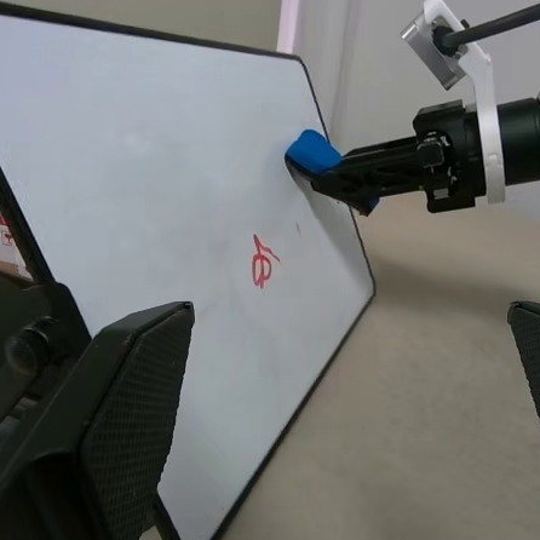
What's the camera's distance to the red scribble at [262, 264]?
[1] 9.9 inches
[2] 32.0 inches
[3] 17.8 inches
[1]
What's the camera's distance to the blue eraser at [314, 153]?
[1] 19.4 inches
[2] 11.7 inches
[2]
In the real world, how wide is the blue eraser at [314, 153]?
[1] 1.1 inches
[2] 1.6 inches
[1]
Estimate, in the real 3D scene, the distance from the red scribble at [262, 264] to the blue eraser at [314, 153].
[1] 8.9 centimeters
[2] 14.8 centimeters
[1]
